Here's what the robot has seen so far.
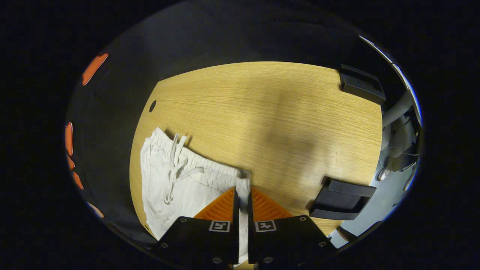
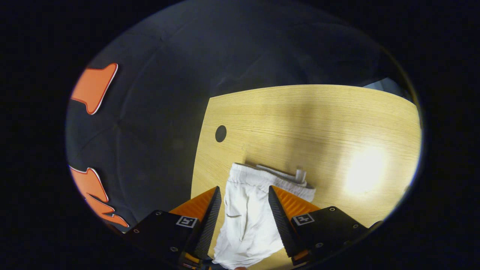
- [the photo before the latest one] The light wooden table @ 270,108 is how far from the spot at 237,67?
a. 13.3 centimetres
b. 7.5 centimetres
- a
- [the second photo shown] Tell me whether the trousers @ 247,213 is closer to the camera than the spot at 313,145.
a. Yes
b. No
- b
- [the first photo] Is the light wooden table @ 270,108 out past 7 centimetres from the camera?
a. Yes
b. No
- a
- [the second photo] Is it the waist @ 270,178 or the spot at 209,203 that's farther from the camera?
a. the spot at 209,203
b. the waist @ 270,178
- b
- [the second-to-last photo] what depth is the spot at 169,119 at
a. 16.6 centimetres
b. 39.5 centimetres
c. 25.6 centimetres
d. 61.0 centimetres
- c
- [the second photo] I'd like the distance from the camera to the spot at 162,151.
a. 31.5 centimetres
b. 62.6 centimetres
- a
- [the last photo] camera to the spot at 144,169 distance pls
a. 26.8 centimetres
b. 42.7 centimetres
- a
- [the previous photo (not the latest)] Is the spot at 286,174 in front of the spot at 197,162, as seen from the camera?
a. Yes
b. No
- a
